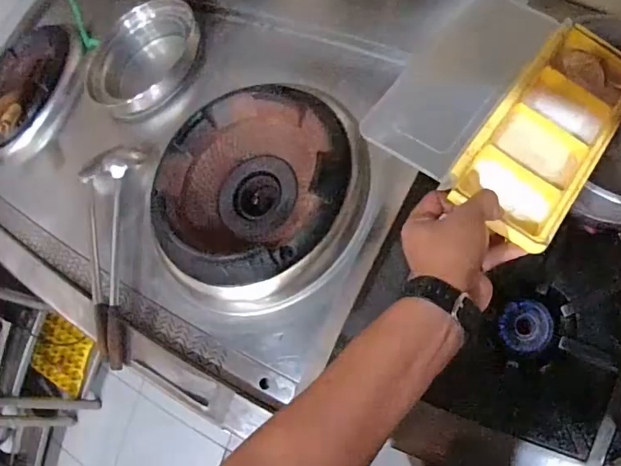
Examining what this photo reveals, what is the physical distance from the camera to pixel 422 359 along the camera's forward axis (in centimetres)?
35.6

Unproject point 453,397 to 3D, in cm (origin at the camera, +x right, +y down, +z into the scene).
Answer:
(19.0, 22.5, 64.9)

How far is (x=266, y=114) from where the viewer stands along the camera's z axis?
3.093ft

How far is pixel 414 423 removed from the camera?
25.64 inches

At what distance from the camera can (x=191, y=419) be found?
4.924 ft

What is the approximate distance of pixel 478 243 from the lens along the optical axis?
0.38 meters

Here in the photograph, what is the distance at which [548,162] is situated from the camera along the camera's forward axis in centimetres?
46.8

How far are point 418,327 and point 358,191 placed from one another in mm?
533

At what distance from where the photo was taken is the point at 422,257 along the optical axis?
1.286 feet

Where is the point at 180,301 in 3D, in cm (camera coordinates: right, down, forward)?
(-24.6, 11.8, 91.2)

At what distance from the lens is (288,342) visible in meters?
0.84

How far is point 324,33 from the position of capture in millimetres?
1013

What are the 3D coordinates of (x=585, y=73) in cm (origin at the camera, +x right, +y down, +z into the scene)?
(28.2, -18.2, 46.8)
